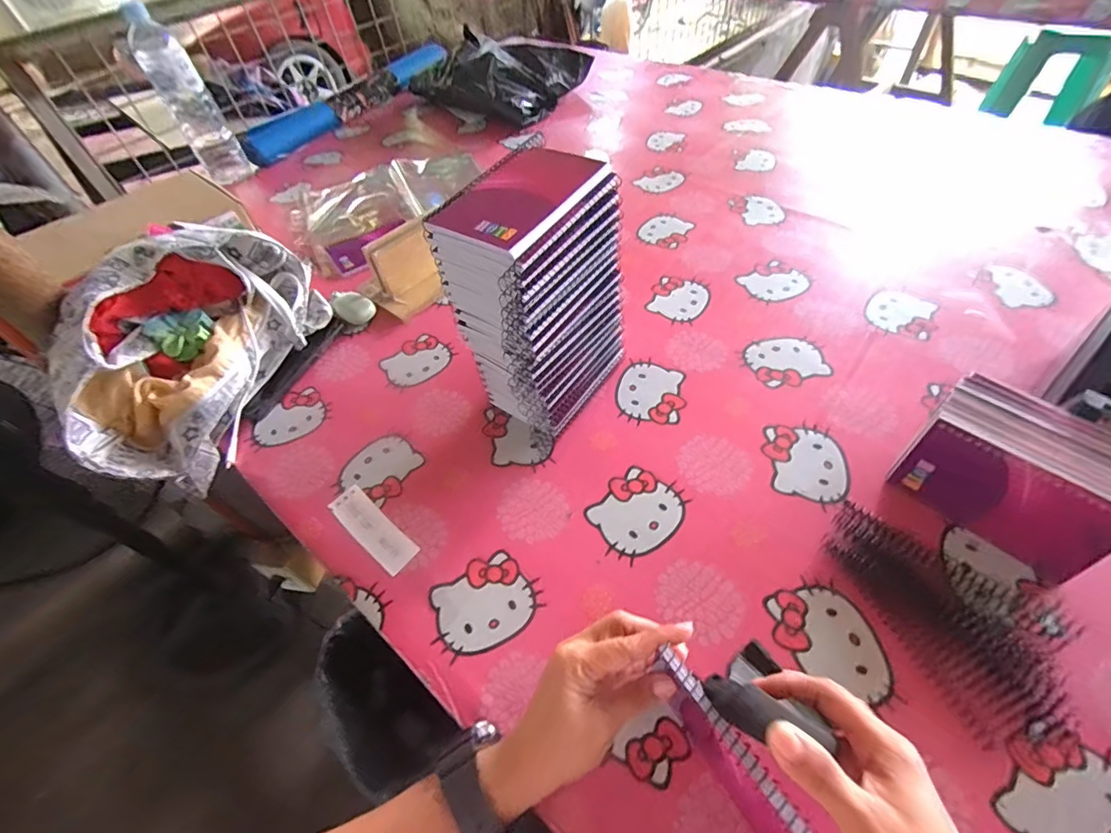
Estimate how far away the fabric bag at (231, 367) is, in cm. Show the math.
Opposite edges: (255, 231), (85, 468)
Actual span: about 31.5 cm
Span in pixels = sqrt((255 - 85)^2 + (468 - 231)^2) = 292 px
Focal length: about 490 px
Depth = focal length * actual span / span in pixels = 490 * 31.5 / 292 = 52.9 cm
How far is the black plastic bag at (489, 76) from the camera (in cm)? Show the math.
Opposite edges: (408, 86), (592, 56)
Actual span: about 39.8 cm
Span in pixels = sqrt((592 - 408)^2 + (86 - 56)^2) = 186 px
Depth = focal length * actual span / span in pixels = 490 * 39.8 / 186 = 104.8 cm
